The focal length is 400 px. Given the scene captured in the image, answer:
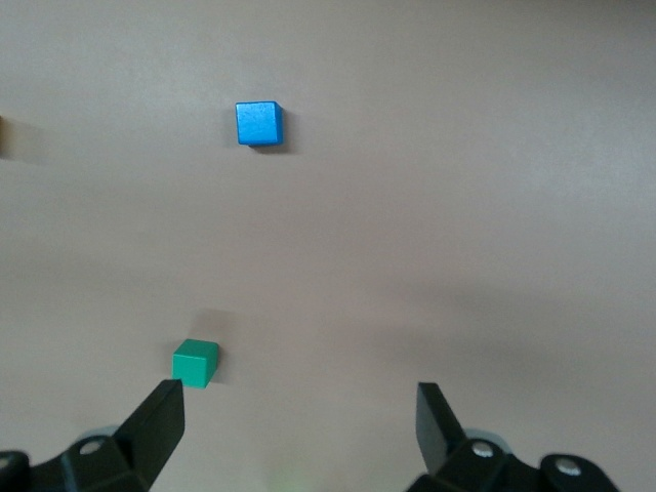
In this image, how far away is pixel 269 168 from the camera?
54.3 centimetres

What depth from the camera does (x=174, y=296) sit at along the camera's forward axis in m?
0.587

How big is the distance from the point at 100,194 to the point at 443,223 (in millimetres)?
484

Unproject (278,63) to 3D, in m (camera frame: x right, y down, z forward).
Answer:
(-0.068, -0.240, 0.514)

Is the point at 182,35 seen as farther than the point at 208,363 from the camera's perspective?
No

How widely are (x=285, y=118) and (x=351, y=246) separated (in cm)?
19.6

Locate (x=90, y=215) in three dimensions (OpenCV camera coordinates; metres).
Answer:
(-0.344, -0.046, 0.564)

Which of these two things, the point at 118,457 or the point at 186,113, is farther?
the point at 186,113

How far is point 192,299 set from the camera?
0.587m

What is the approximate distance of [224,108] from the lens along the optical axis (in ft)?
1.731

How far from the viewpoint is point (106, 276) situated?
1.913 feet

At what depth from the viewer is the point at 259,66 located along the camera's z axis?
1.689 feet

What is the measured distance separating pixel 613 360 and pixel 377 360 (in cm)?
35.2

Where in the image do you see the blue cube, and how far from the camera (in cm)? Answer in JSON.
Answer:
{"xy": [259, 123], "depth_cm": 48.7}

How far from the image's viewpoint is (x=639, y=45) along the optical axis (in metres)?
0.498

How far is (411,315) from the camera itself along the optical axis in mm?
581

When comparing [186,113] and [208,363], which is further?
[208,363]

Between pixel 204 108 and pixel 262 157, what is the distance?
0.329 ft
